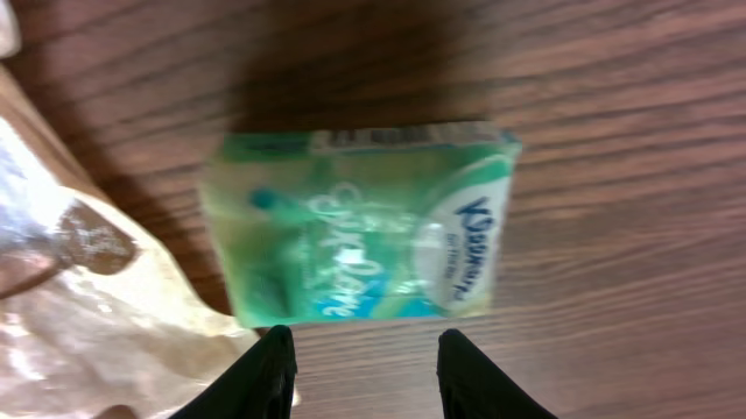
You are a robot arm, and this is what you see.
The arm's lateral step to align the jaws with the teal packet is 3 mm to the left.
Projected onto the approach axis, the distance from the fingertips to the teal packet comes to 7 mm.
